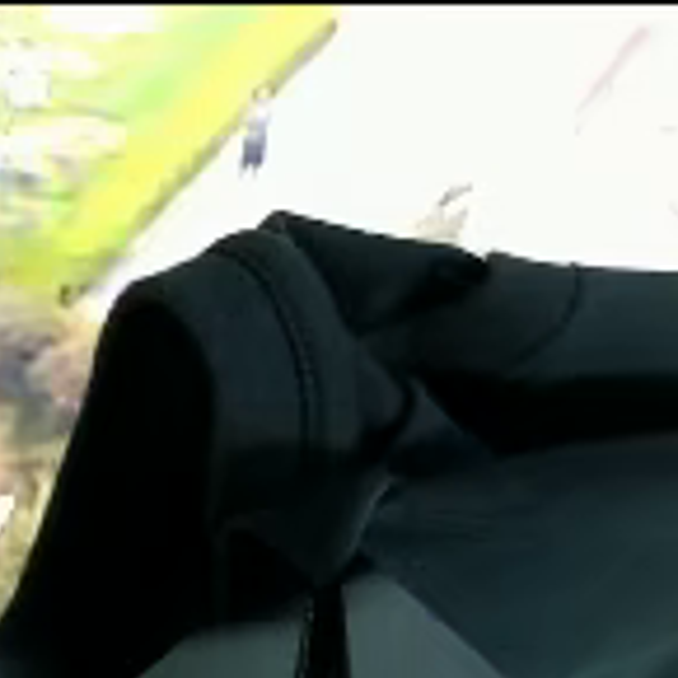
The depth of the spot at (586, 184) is 26.3 cm.
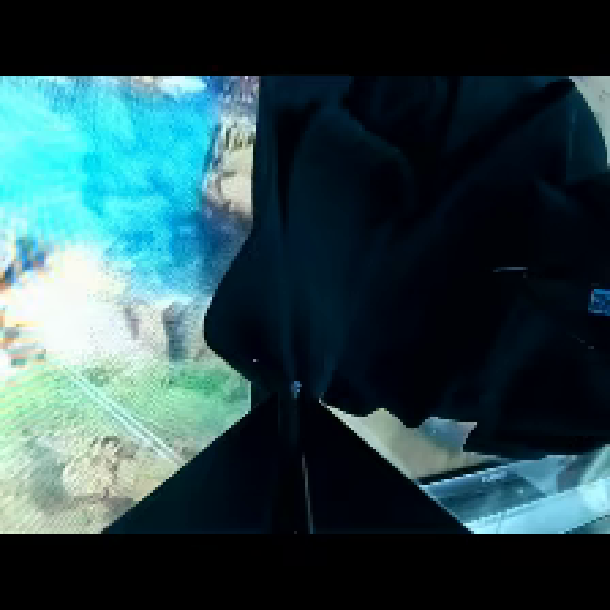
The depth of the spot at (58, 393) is 22.8 cm.
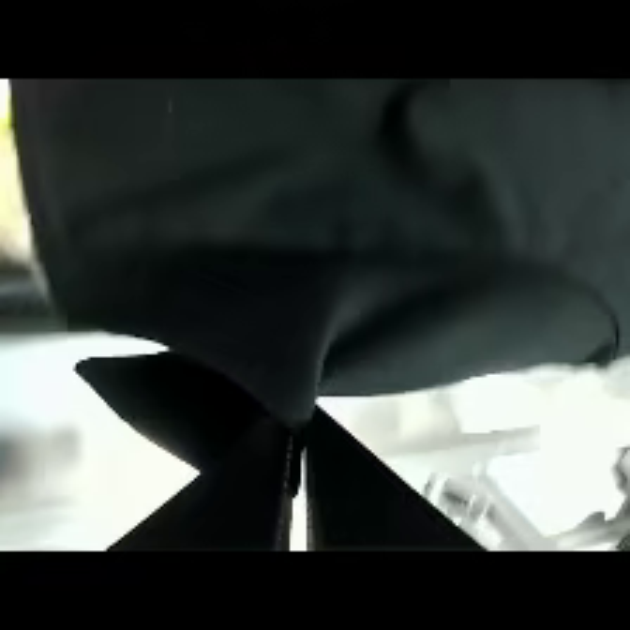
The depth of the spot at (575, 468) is 51.1 cm.
